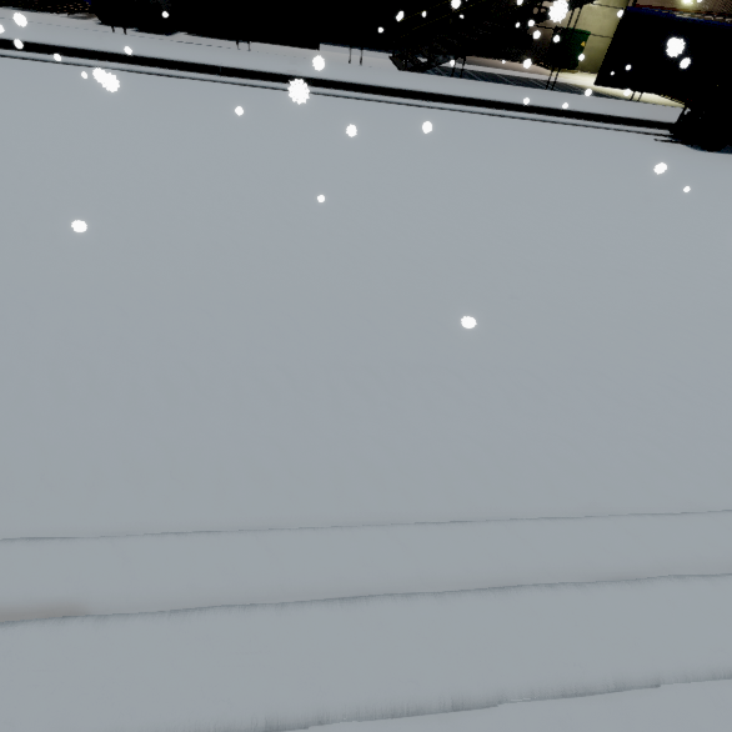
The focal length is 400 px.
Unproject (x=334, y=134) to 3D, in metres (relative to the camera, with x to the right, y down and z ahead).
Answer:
(-0.58, -4.23, 7.34)

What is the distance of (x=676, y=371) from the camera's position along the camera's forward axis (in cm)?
336

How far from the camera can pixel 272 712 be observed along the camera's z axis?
1325 mm

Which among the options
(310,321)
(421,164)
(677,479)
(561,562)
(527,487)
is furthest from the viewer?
(421,164)

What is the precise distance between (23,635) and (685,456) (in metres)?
3.64

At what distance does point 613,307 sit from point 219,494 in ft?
13.1

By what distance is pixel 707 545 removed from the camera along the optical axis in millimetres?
2153

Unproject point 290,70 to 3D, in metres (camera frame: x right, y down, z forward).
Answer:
(-1.82, -7.14, 9.76)

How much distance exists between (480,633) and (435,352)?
2029 millimetres

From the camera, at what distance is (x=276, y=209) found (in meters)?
4.79

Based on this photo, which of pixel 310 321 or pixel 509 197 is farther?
pixel 509 197

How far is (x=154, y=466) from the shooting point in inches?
88.0

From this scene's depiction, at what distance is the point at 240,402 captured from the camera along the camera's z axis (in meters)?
2.62

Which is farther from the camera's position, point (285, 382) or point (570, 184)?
point (570, 184)

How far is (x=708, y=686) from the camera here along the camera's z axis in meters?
1.53

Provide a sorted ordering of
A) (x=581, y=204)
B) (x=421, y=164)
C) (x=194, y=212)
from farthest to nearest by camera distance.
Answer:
(x=421, y=164)
(x=581, y=204)
(x=194, y=212)

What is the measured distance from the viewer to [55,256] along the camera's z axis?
3.58m

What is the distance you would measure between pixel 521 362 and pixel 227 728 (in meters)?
2.85

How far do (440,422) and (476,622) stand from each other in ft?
4.19

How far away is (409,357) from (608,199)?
5.57 meters

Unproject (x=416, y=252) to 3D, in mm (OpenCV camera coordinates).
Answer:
(558, -1244, 4398)

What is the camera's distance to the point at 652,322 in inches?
153

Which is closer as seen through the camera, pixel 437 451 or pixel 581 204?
pixel 437 451
